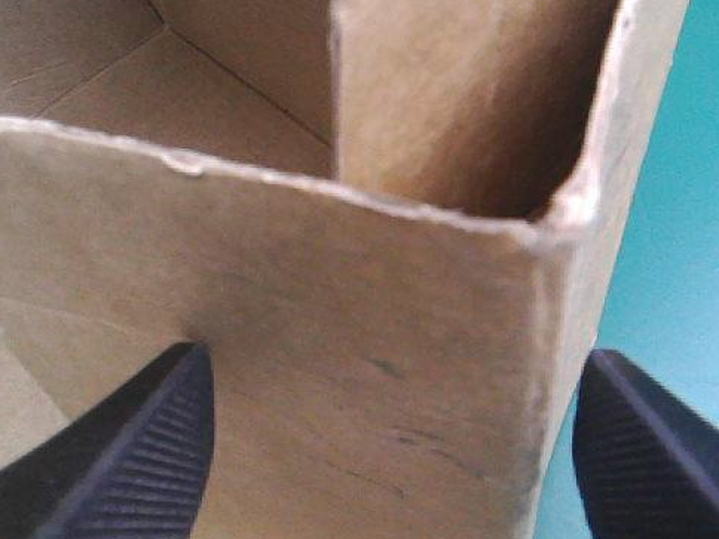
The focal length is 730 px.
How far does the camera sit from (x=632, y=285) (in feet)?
0.872

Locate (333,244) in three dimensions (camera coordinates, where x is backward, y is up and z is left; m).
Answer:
(-0.091, 0.003, 0.003)

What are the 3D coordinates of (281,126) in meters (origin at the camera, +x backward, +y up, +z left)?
(-0.326, 0.064, 0.035)

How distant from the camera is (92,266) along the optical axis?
12.4cm

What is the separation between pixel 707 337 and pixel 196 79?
24.8 centimetres

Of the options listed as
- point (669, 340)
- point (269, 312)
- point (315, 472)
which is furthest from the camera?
point (669, 340)

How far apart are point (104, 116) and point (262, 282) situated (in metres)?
0.274

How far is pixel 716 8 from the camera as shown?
0.318 m

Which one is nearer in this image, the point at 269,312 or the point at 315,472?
the point at 269,312

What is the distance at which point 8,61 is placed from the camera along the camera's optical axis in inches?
13.12

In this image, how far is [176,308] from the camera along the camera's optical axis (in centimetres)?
12.3

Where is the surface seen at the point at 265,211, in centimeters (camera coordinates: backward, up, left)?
(-9.1, 0.7, 1.2)

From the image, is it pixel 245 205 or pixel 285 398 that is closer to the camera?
pixel 245 205

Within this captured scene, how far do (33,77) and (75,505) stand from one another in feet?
1.035

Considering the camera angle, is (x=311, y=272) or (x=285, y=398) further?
(x=285, y=398)

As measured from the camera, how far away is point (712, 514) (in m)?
0.077

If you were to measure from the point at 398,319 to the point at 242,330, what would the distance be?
3.2cm

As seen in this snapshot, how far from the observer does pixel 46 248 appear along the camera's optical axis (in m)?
0.126

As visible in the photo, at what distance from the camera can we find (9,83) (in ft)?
1.109

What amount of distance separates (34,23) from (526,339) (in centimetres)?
31.9

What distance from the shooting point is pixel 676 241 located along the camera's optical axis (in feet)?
0.888

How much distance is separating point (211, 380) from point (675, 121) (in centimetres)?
24.4

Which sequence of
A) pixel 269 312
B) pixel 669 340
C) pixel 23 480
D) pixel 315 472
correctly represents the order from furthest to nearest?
pixel 669 340, pixel 315 472, pixel 269 312, pixel 23 480
